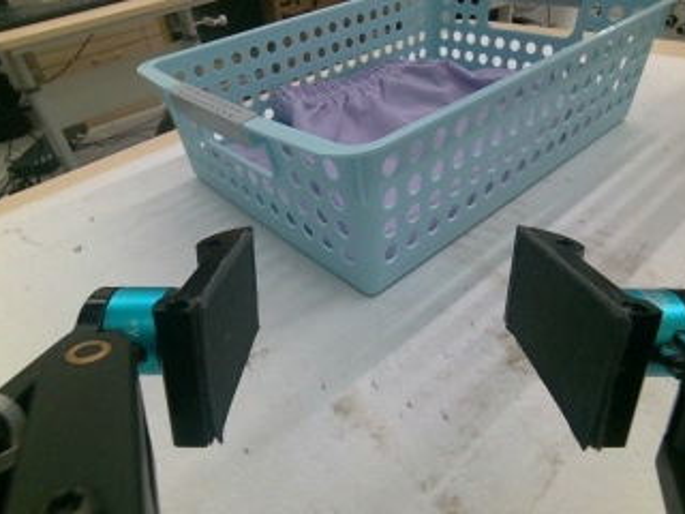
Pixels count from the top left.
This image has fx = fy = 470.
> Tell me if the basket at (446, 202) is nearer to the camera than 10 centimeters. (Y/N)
N
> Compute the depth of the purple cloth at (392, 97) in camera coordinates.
About 35.7 centimeters
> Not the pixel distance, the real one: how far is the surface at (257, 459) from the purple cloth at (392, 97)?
About 28.0 centimeters
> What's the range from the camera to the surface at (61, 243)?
About 29.7 centimeters
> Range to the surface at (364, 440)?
About 17.3 centimeters
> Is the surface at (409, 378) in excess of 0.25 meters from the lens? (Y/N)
N
